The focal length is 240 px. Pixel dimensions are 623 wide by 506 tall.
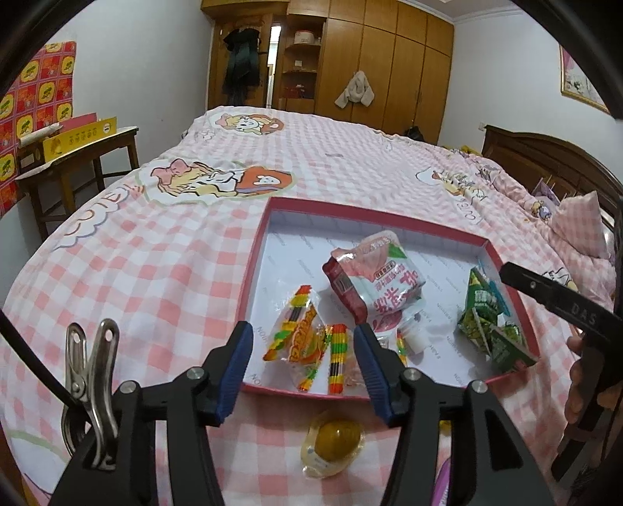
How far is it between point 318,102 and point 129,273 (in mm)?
2752

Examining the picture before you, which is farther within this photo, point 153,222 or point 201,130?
point 201,130

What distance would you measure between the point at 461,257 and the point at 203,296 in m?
0.293

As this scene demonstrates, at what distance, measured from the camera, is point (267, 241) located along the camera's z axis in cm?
22.4

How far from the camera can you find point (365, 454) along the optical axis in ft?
0.360

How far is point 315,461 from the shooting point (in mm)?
105

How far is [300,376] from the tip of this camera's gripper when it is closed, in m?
0.038

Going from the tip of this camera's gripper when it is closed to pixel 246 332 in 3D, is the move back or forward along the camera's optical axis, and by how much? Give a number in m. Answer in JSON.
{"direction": "back", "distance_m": 0.024}

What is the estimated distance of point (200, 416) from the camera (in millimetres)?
60

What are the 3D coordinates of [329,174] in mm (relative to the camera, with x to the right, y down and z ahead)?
(60, -192, 471)

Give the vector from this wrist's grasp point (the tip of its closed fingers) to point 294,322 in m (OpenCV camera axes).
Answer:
(-0.003, -0.004, 0.000)

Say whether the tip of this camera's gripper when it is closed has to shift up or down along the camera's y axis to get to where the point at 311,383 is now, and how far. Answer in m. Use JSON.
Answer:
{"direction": "down", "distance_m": 0.041}

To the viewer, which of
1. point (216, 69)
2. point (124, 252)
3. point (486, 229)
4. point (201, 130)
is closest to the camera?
point (124, 252)

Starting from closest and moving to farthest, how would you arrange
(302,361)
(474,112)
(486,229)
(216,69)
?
(302,361) < (486,229) < (474,112) < (216,69)

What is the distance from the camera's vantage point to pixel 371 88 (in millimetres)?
2042

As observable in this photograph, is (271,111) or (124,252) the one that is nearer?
(124,252)

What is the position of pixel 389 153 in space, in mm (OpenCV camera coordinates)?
(345, -441, 814)

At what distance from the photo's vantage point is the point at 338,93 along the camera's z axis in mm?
2113

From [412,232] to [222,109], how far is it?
1021 millimetres

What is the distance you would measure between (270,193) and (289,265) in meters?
0.162

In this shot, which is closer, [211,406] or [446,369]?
[211,406]

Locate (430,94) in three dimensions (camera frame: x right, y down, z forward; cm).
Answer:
(156.3, -208.3, 200.9)

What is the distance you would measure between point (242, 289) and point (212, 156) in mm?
497

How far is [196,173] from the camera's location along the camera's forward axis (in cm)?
41.8

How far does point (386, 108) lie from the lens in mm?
2188

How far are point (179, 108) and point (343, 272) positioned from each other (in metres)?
2.741

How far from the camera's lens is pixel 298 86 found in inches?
89.51
